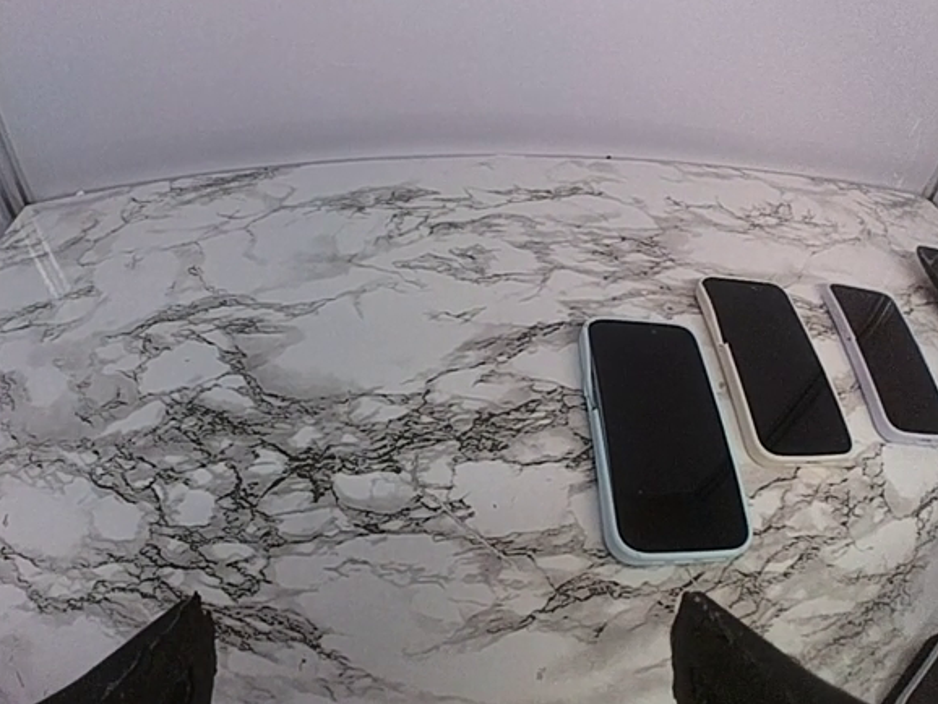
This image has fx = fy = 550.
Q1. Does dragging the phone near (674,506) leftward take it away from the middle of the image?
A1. no

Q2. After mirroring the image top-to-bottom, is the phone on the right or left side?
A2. right

